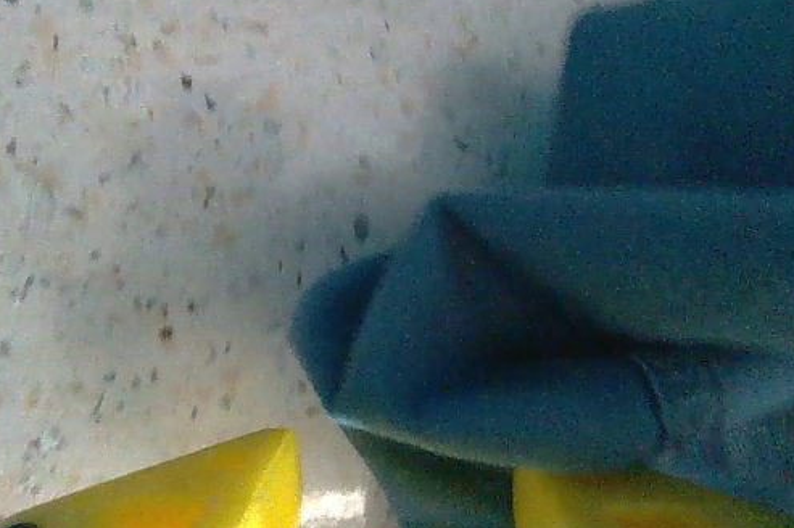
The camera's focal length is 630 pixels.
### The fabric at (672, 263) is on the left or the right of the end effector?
right

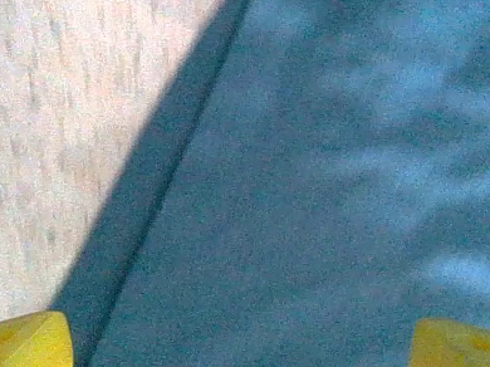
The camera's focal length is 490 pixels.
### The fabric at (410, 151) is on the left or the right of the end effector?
right

